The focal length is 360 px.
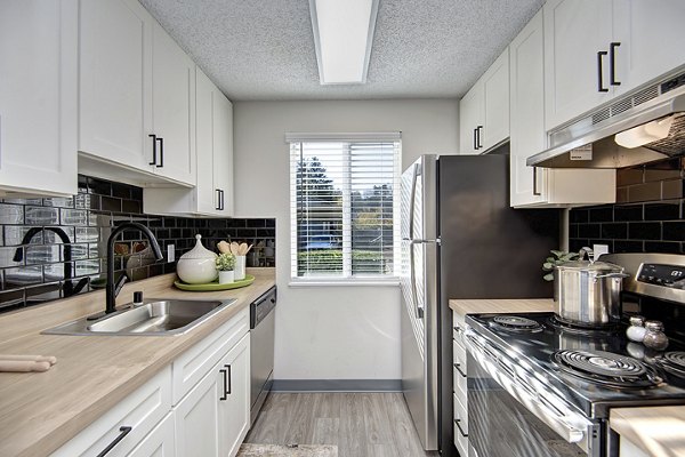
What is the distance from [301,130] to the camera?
3000 mm

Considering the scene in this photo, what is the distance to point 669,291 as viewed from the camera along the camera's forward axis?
1.35 metres

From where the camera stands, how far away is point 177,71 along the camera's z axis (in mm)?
2016

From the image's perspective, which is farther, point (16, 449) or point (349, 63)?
point (349, 63)

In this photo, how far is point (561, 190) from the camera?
1.66 metres

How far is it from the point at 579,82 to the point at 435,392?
1.64m

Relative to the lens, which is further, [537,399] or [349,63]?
[349,63]

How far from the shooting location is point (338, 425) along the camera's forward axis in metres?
2.43

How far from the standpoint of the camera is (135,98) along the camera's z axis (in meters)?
1.60

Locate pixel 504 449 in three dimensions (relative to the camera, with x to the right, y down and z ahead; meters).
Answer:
(0.60, 0.82, 1.34)

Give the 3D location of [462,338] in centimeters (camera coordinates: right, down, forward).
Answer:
(61, 56, 185)

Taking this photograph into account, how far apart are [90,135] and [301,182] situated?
1.83 metres

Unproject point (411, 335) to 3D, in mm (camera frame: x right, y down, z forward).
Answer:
(464, 717, 2441)

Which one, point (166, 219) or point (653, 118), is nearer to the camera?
point (653, 118)

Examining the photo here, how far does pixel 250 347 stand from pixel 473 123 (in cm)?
217

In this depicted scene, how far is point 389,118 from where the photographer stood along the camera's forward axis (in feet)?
9.78

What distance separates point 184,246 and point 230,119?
106 cm

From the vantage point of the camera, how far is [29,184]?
102 cm

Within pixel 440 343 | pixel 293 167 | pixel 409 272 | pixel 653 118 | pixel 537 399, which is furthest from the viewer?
pixel 293 167

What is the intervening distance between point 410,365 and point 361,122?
1.89m

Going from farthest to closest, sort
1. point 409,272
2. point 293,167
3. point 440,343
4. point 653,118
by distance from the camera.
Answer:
point 293,167 → point 409,272 → point 440,343 → point 653,118

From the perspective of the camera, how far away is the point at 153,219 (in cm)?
237

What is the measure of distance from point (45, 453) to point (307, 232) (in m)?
2.40
